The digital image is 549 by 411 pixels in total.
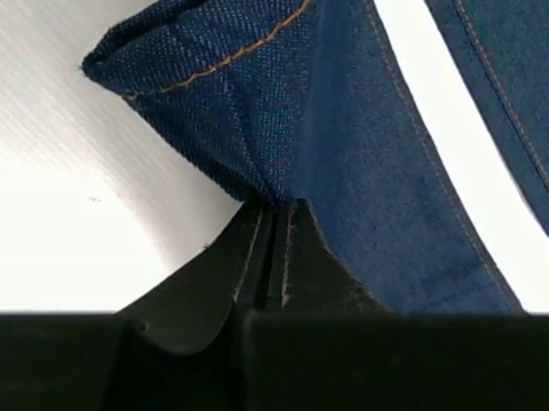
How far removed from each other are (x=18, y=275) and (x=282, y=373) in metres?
0.335

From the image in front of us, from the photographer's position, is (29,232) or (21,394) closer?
(21,394)

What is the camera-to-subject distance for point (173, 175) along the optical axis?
31.6 cm

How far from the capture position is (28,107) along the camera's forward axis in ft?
0.946

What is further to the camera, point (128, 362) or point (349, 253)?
point (349, 253)

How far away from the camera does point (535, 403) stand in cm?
3.2

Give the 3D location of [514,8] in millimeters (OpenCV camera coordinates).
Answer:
(114, -93, 286)

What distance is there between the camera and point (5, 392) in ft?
0.110

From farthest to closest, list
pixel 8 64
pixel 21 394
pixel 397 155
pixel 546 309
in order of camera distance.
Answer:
pixel 546 309 > pixel 397 155 > pixel 8 64 > pixel 21 394

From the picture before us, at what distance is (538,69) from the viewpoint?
0.304 meters

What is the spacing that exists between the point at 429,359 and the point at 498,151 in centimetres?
31.9

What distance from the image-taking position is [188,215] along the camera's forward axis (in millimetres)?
330

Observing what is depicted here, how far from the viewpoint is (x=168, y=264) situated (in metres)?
0.346

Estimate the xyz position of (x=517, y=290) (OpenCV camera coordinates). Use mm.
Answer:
(151, 52, 388)

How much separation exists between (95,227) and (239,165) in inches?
7.99

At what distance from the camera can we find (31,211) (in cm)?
31.9

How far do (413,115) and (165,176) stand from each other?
12.8 centimetres

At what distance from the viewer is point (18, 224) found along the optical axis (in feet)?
1.056

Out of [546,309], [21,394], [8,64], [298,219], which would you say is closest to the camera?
[21,394]

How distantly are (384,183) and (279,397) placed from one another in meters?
0.292

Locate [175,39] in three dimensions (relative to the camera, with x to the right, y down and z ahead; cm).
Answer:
(-2.1, -3.5, 13.1)

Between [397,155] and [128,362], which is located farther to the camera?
[397,155]

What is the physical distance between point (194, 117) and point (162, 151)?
0.562 feet
